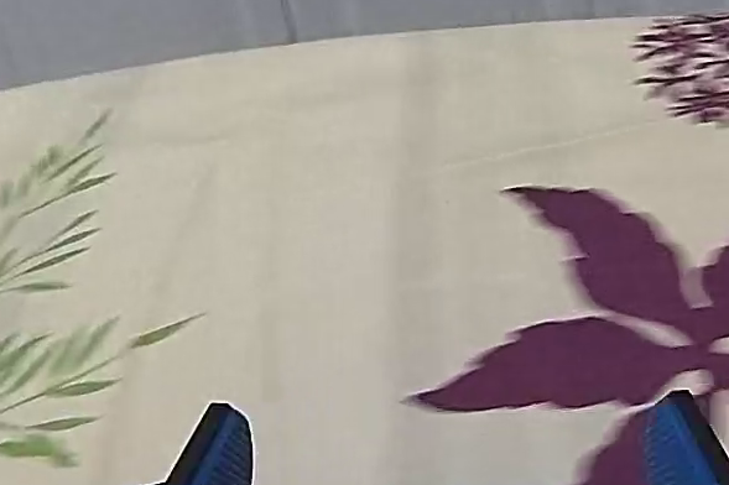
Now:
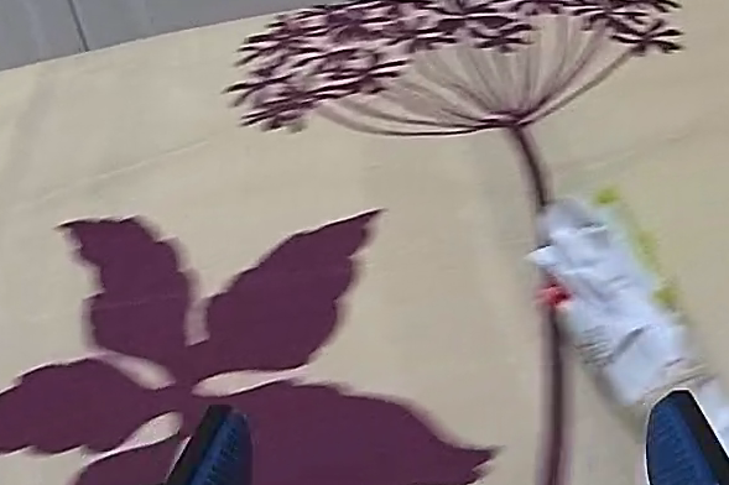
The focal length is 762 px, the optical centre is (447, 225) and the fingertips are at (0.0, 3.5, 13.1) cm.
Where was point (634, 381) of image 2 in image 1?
out of view
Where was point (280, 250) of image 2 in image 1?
out of view
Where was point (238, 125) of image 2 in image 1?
[666, 115]
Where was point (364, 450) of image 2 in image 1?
out of view
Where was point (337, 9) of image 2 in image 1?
[715, 20]
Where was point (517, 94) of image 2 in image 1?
out of view
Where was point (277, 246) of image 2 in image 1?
out of view
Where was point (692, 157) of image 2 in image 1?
out of view
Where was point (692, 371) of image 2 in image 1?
out of view
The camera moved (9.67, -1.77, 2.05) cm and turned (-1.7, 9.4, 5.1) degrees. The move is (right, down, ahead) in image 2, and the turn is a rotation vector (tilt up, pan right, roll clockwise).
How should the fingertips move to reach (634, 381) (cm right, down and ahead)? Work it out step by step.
Same point in image 1: out of view, so can't triangulate
Depth by eye ≈ 15.6 cm
Right of the camera ≈ 4.0 cm
Down from the camera ≈ 3.3 cm
From the fingertips = (right, down, depth) - fingertips = (4.0, 3.3, 15.6) - (0.0, 3.5, 13.1) = (4.0, -0.2, 2.5) cm
Is that point where the fingertips would close? no
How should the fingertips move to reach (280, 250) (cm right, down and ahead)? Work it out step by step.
Same point in image 1: out of view, so can't triangulate
Depth by eye ≈ 20.0 cm
Right of the camera = (x - centre x) · depth / focal length = (280 - 447) · 20.0 / 762 = -4.4 cm
Down from the camera = (y - centre y) · depth / focal length = (250 - 225) · 20.0 / 762 = 0.7 cm
From the fingertips = (right, down, depth) - fingertips = (-4.4, 0.7, 20.0) - (0.0, 3.5, 13.1) = (-4.4, -2.8, 6.9) cm
Is that point where the fingertips would close? no
